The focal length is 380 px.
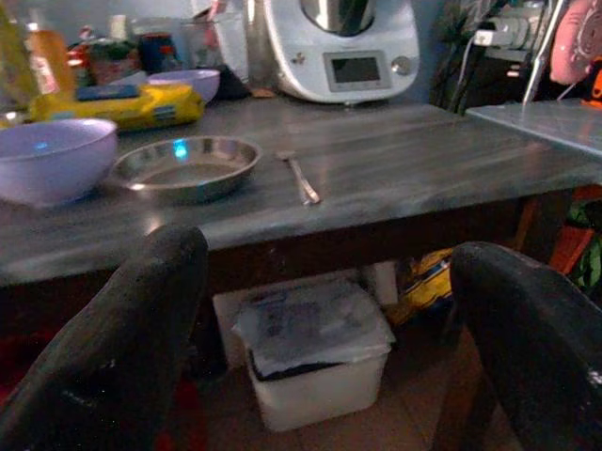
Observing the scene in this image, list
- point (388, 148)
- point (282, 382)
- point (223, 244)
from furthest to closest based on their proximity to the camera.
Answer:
point (282, 382), point (388, 148), point (223, 244)

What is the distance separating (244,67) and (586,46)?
65.3 centimetres

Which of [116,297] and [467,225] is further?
[467,225]

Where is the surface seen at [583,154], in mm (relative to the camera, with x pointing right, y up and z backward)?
(365, 92, -494)

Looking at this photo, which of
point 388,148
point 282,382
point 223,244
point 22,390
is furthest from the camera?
point 282,382

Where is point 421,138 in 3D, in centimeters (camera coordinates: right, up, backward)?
(16.5, 12.1, -53.3)

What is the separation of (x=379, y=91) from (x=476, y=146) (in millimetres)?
255

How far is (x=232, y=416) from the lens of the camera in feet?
3.089

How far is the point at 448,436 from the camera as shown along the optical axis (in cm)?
70.7

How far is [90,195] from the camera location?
0.388 m

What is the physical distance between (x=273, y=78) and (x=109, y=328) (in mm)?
747

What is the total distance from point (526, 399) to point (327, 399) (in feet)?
2.961

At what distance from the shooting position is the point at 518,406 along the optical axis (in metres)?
0.073

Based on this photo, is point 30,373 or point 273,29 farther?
point 273,29

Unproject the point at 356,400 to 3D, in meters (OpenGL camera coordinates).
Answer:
(0.126, -0.429, -0.923)

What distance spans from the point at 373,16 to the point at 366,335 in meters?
0.647

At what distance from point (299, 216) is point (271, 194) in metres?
0.055

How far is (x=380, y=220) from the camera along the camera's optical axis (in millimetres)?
358

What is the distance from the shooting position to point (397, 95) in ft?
2.527

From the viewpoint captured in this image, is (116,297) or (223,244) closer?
(116,297)

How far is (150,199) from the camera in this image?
37.6 centimetres

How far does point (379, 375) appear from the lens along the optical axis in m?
0.879

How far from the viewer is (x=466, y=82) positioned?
881 mm
